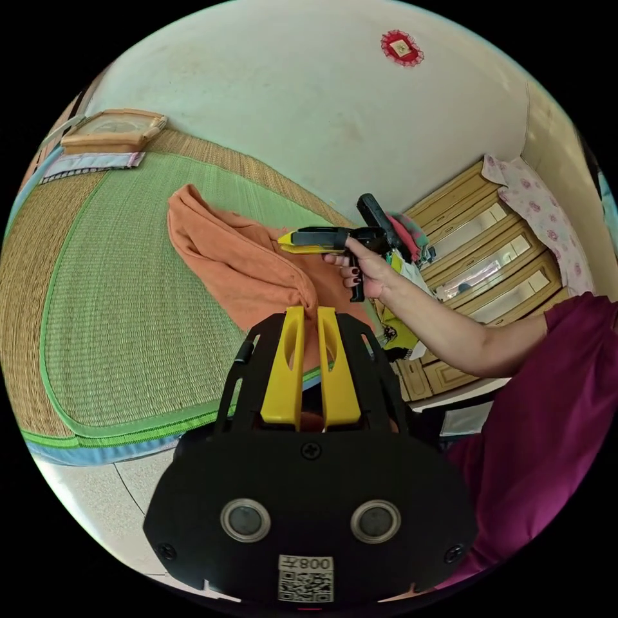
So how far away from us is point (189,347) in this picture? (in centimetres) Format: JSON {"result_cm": 30.3}
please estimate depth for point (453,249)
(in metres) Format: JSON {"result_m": 1.705}
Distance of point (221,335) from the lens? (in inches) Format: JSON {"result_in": 14.3}
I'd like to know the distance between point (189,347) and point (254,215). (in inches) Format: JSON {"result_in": 23.8}
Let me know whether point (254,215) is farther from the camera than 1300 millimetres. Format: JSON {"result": false}
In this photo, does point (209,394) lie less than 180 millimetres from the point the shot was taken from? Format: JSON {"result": false}
